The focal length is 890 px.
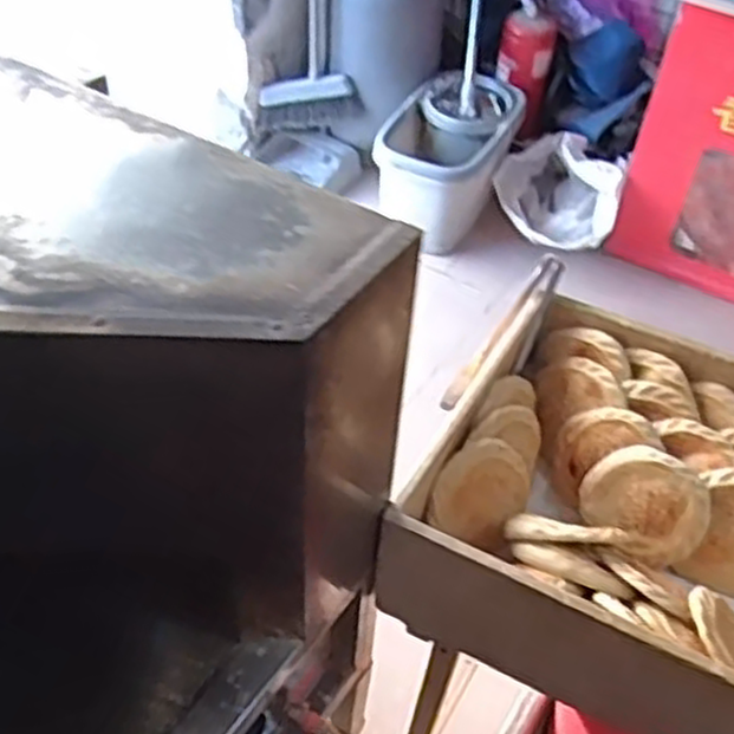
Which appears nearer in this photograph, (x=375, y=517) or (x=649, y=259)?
(x=375, y=517)

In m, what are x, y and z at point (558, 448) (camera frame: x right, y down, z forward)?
(0.228, 0.100, 1.071)

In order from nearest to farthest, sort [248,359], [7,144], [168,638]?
[248,359]
[7,144]
[168,638]

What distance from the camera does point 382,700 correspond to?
52.95 inches

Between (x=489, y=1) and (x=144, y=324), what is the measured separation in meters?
2.072

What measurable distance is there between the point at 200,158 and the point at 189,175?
0.022 m

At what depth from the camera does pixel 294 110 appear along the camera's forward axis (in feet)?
7.724

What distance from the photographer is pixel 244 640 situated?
0.814m

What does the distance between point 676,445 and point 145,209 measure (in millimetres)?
653

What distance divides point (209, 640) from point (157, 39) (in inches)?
71.35

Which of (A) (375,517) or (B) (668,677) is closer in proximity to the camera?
(B) (668,677)

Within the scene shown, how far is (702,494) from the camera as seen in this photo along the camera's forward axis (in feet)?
3.171

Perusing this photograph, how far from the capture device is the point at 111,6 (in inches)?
86.19

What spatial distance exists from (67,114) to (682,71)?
1.534 m

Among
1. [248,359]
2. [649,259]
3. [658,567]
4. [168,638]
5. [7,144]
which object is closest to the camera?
[248,359]

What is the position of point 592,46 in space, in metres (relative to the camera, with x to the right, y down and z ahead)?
(0.560, -0.791, 2.309)

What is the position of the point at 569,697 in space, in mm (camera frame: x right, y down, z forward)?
(200, 330, 872)

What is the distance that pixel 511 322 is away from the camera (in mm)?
1119

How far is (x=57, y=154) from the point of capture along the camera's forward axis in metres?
0.697

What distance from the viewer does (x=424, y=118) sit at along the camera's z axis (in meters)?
2.272

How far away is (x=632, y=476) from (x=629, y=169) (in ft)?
4.157

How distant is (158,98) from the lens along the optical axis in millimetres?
2322
